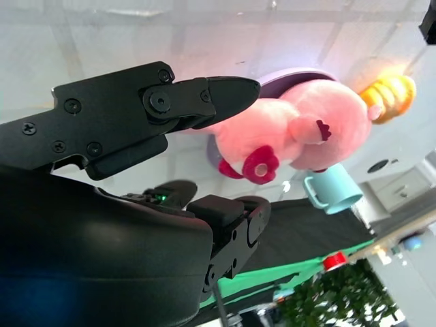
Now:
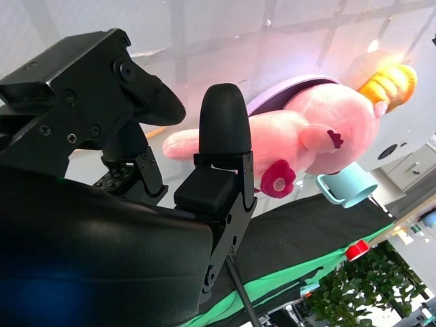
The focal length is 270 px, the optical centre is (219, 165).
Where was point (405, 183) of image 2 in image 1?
[391, 204]
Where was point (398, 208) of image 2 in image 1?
[381, 227]
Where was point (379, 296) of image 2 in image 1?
[350, 311]
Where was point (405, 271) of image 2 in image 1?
[378, 291]
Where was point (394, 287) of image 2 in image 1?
[366, 304]
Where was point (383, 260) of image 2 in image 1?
[360, 278]
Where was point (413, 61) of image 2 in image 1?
[414, 75]
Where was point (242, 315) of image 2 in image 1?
[212, 310]
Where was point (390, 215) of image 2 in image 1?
[371, 232]
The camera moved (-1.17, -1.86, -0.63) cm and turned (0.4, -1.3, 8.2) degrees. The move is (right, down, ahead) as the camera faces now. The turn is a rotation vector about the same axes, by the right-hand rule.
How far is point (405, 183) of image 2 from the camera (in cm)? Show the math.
In image 1: (391, 204)
Lens distortion: small
With the camera's turn undone = (391, 204) rotated by (-0.4, 1.3, -8.2) degrees = (404, 181)
Shift in y = 181 − 183 = -2 px, too small to triangulate
Depth ≈ 210.5 cm
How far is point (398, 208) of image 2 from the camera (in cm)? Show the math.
In image 1: (381, 227)
Lens distortion: small
With the camera's turn undone = (381, 227) rotated by (-0.4, 1.3, -8.2) degrees = (397, 205)
Shift in y = 205 − 208 = -3 px, too small to triangulate
Depth ≈ 214.4 cm
